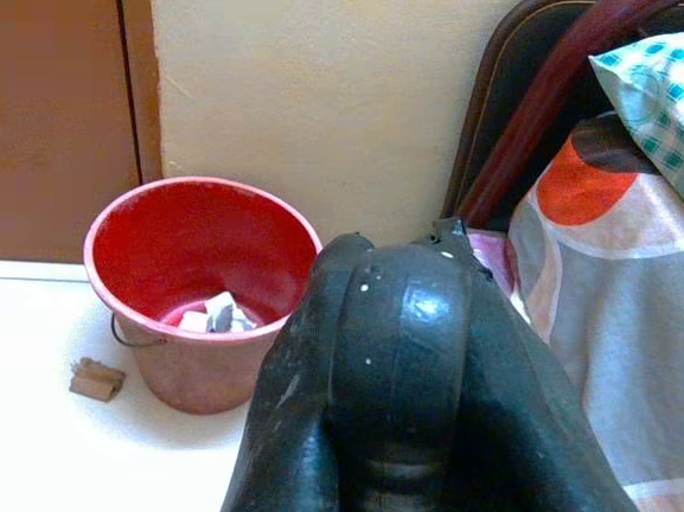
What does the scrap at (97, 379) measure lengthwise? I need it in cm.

around 7.6 centimeters

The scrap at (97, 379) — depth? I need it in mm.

The scrap at (97, 379) sits about 719 millimeters away.

